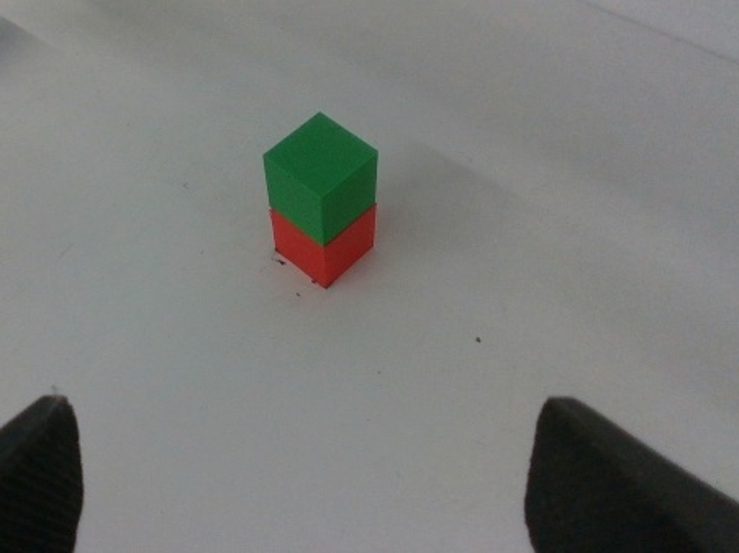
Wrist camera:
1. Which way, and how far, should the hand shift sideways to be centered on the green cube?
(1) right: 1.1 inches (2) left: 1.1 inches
1
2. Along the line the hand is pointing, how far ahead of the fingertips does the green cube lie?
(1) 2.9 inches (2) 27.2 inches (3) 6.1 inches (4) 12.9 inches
4
